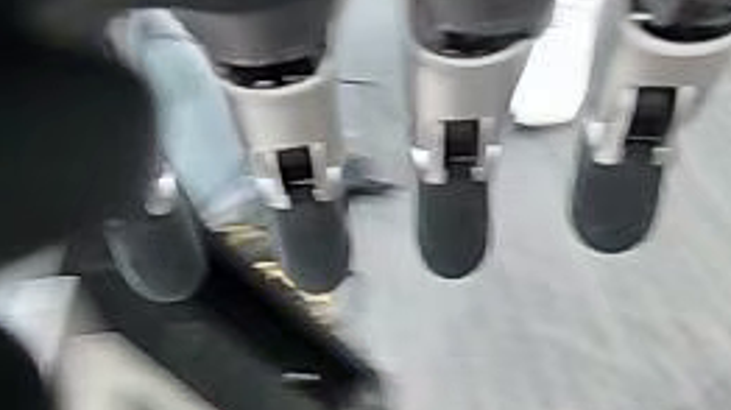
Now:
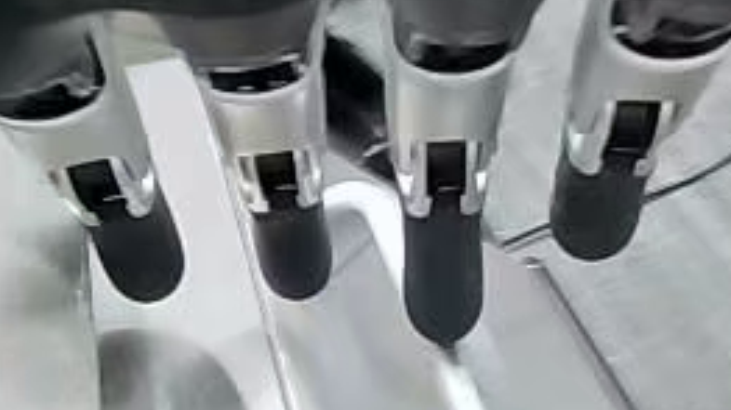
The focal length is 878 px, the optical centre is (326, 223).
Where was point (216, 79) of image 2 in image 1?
on the gripper
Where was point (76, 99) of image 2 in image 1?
on the gripper
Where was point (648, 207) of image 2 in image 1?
out of view
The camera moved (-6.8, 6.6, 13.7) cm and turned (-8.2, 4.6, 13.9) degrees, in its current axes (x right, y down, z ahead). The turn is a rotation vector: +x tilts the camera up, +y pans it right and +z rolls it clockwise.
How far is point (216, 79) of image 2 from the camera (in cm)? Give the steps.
In image 1: it moves with the camera, so can't triangulate
Depth by eye ≈ 11.3 cm
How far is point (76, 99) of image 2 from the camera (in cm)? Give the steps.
In image 1: it moves with the camera, so can't triangulate
Depth by eye ≈ 11.5 cm
